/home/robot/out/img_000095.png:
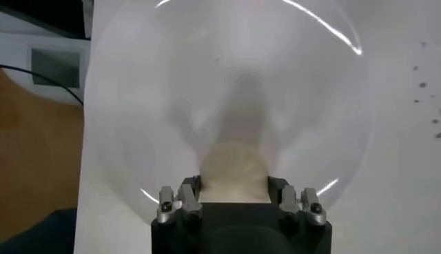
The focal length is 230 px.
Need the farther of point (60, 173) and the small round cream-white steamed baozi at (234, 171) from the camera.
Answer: Point (60, 173).
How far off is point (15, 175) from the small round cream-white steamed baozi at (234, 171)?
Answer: 1287 mm.
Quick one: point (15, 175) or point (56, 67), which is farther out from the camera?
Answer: Point (15, 175).
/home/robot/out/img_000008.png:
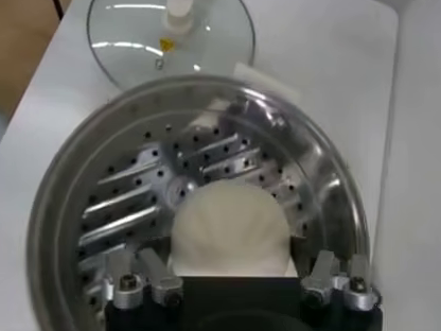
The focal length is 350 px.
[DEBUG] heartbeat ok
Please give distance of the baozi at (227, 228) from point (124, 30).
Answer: 469 mm.
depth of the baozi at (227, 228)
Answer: 227 mm.
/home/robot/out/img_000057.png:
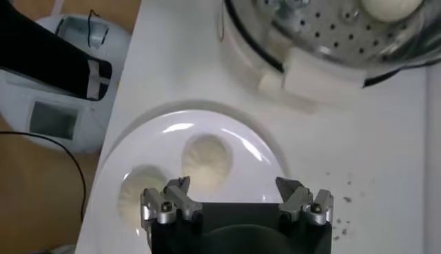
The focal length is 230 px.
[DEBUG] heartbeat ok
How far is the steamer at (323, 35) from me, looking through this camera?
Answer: 293 mm.
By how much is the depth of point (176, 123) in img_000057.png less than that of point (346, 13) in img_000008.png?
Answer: 308 mm.
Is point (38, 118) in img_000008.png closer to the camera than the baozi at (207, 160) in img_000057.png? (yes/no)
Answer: No.
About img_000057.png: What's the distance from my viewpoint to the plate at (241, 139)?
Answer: 389 mm.
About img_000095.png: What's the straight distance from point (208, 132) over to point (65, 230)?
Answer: 860 mm.
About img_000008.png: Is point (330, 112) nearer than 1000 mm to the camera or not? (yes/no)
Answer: Yes.
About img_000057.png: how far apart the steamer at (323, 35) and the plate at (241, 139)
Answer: 197 mm.
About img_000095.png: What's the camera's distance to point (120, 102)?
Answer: 259 mm.
